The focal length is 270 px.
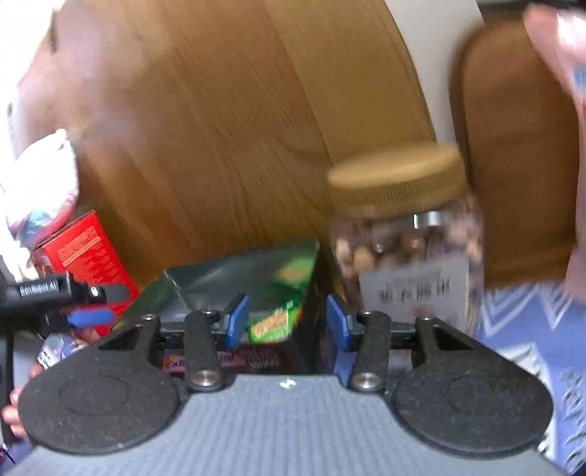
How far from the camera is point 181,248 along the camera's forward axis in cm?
32.4

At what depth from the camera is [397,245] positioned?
4.77 inches

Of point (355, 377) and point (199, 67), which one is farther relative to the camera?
point (199, 67)

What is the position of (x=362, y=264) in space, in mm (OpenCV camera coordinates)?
(40, 16, 134)

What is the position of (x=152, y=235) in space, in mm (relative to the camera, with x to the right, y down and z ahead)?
(-180, 4, 335)

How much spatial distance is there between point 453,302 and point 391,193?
0.065m

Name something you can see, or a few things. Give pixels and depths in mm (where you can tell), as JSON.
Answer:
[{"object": "green snack packet", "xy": [273, 324]}, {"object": "nut jar", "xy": [407, 234], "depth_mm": 118}]

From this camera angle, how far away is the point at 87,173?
0.321 meters

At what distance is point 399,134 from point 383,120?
1.6 cm

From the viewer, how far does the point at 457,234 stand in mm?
107

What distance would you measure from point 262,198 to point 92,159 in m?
0.268

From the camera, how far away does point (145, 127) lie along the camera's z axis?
0.239m

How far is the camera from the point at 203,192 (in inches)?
10.35

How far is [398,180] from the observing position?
0.373ft

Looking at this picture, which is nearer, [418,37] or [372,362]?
[372,362]

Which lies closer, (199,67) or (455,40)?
(455,40)

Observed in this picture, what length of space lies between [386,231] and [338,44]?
0.438ft

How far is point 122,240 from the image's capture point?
0.369 m
